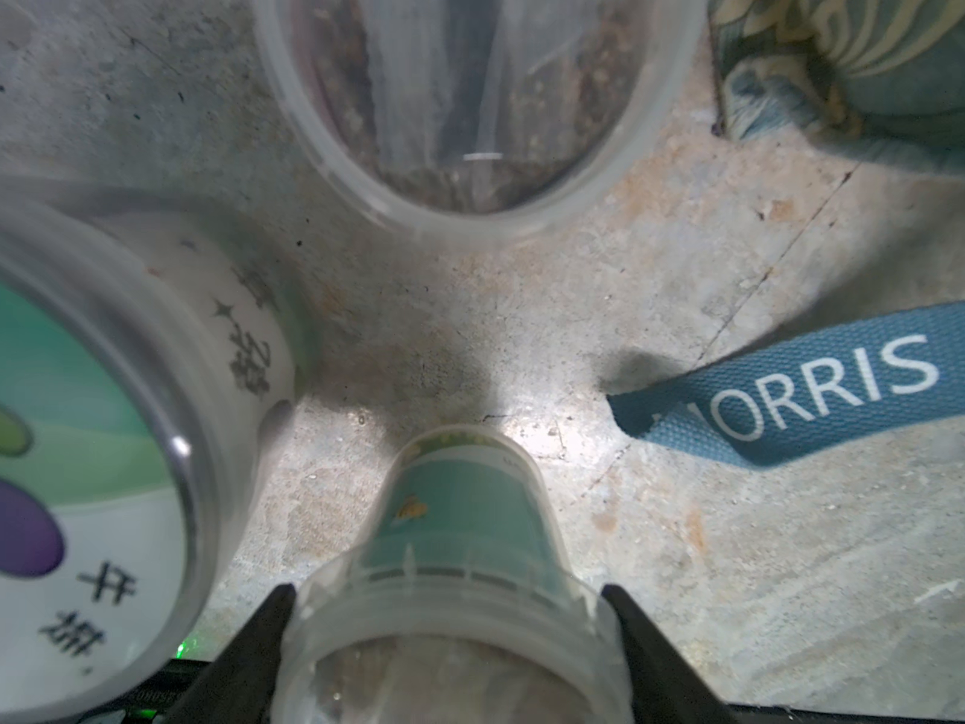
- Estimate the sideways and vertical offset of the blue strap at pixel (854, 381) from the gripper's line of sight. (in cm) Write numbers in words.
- Right: fourteen centimetres and up: two centimetres
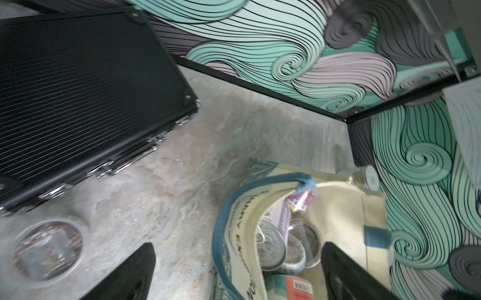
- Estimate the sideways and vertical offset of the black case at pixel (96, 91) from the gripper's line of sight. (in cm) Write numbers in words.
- Left: twenty-one centimetres and up: five centimetres
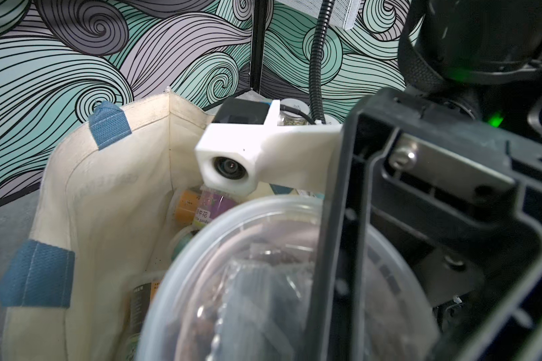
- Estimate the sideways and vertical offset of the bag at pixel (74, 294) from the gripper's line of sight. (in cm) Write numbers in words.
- Left: sixteen centimetres and down: six centimetres
